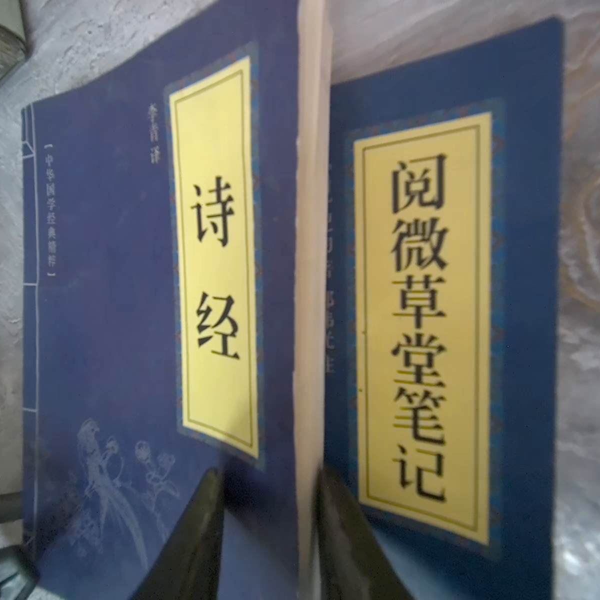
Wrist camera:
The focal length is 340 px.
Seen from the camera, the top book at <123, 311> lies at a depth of 12 cm.
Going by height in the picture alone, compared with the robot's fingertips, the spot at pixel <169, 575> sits lower.
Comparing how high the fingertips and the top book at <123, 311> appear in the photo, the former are lower.
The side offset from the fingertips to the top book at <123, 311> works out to 5 cm left.
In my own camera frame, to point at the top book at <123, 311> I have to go up.
